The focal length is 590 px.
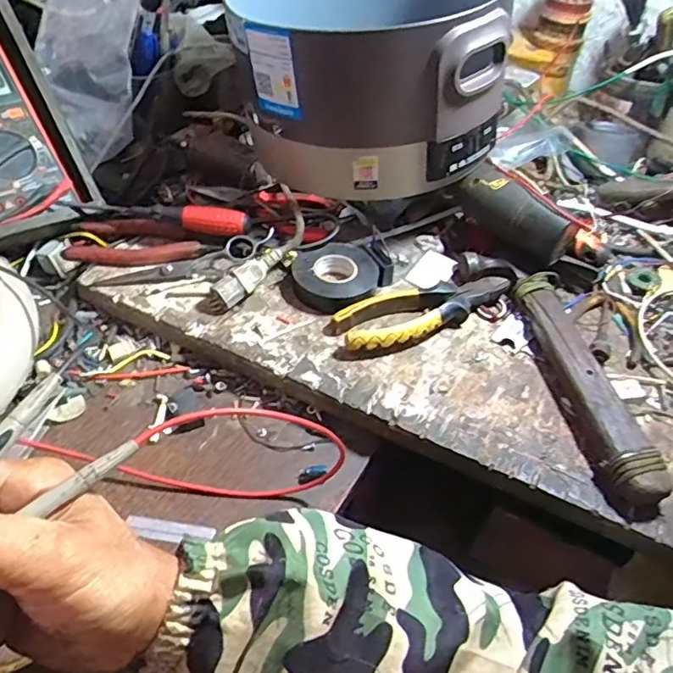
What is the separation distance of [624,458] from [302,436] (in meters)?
0.22

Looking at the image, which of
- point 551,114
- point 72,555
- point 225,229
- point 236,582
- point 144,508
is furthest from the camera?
point 551,114

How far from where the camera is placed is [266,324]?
1.560ft

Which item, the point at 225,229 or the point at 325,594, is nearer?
the point at 325,594

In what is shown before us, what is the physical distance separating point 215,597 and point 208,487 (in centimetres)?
13.2

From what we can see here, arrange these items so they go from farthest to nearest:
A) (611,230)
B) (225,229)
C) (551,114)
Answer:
(551,114), (611,230), (225,229)

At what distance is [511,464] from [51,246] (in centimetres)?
43.9

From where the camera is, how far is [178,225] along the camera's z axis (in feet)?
1.71

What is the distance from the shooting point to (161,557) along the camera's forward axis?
0.28 m

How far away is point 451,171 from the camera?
0.50 metres

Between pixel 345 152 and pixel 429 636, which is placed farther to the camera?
pixel 345 152

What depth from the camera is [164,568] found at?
274 millimetres

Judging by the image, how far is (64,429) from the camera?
1.396 ft

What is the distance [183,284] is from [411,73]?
253 millimetres

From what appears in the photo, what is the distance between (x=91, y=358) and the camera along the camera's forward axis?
0.47m

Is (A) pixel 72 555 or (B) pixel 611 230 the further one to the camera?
(B) pixel 611 230

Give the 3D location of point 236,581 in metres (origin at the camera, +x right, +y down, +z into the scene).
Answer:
(-0.047, 0.114, 0.274)

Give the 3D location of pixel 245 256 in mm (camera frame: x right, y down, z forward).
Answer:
(-81, -72, 524)

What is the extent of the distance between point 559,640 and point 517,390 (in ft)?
0.60

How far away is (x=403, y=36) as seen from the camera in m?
0.44

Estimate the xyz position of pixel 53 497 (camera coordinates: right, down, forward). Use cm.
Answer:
(-12.1, 6.9, 25.1)

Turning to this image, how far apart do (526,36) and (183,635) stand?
820 millimetres

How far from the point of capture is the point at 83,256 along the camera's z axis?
0.50 m
